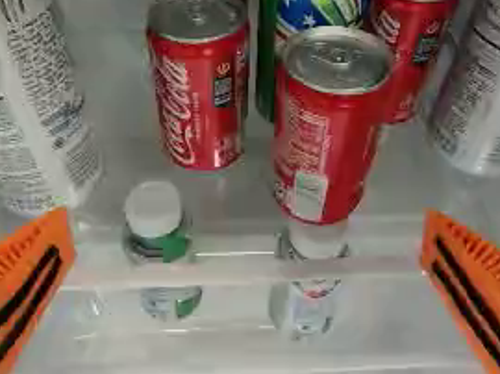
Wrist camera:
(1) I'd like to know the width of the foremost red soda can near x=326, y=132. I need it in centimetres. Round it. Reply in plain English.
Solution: The real-world width of the foremost red soda can near x=326, y=132 is close to 5 centimetres.
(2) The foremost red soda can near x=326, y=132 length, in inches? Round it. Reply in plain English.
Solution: Lengthwise, the foremost red soda can near x=326, y=132 comes in at around 4 inches.
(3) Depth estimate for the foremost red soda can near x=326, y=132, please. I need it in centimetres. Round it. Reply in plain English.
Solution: Measured from the camera, the foremost red soda can near x=326, y=132 is 21 centimetres away.
